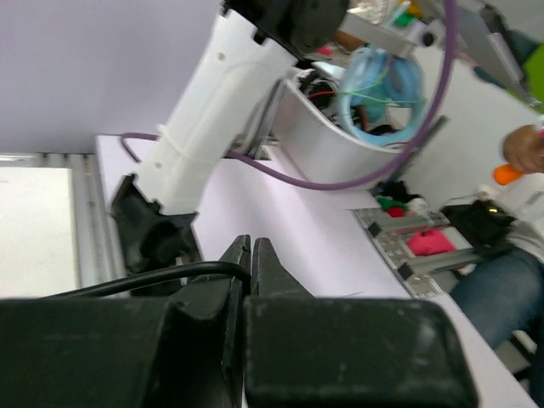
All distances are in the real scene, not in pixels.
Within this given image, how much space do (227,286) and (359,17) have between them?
0.63 m

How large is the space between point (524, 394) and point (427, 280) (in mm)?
230

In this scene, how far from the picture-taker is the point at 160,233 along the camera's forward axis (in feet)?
1.15

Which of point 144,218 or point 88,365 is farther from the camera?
point 144,218

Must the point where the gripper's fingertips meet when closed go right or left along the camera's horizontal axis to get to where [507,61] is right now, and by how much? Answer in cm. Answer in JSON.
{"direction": "right", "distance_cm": 33.3}

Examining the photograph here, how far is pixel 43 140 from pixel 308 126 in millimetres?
493

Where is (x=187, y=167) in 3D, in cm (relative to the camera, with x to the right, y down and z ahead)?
(-7.5, -3.8, 32.0)

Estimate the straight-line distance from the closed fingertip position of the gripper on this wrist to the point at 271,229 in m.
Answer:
0.47

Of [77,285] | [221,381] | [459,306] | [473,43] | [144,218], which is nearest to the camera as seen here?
[221,381]

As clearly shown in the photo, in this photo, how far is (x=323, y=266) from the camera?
0.60 metres

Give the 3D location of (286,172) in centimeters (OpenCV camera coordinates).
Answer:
(4.8, -7.8, 76.3)

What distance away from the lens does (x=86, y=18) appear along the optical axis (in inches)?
18.01

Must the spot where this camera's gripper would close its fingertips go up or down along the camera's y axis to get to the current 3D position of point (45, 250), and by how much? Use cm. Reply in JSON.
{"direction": "down", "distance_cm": 3.9}

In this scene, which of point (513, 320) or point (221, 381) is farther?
point (513, 320)

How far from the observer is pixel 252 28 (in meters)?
0.26

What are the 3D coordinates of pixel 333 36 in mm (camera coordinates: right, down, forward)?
(61, -154, 298)

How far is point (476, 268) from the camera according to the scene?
0.79 m

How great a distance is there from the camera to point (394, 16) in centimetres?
61.6

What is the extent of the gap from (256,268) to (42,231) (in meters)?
0.45

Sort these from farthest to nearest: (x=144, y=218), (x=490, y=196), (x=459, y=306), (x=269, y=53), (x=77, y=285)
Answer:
(x=490, y=196), (x=459, y=306), (x=77, y=285), (x=144, y=218), (x=269, y=53)

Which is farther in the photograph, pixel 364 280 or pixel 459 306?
pixel 459 306

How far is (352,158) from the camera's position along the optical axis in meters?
0.68

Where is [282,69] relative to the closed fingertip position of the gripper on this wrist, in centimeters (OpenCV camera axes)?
(2.0, -13.9, 14.6)

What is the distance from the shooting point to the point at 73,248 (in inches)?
17.37

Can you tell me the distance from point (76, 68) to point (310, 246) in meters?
0.48

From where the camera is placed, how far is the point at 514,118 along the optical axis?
177.8 centimetres

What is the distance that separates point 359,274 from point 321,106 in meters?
0.39
